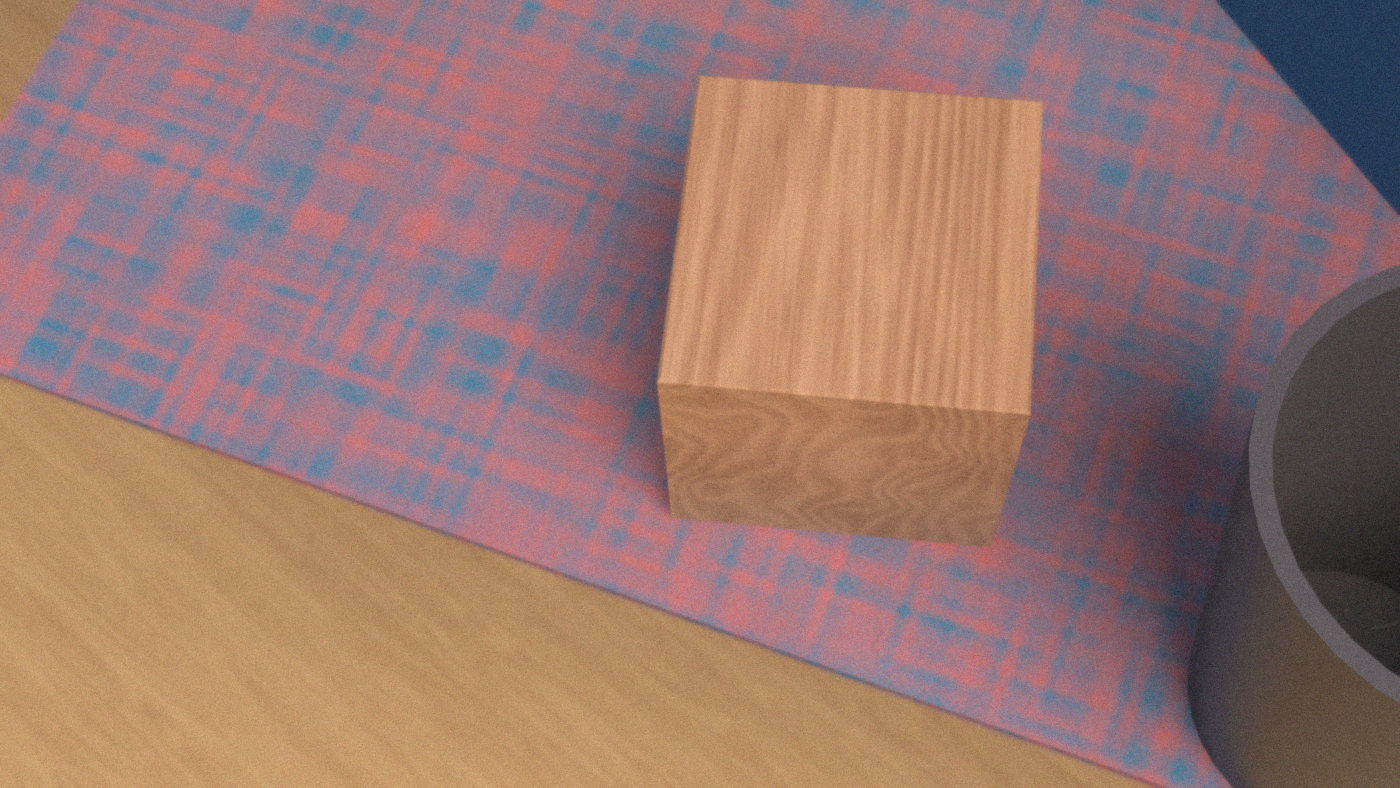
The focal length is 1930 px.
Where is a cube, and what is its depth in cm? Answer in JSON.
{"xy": [851, 309], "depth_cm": 30.1}
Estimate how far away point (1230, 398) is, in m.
0.355
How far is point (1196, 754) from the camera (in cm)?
32.7
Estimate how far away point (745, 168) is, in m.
0.312
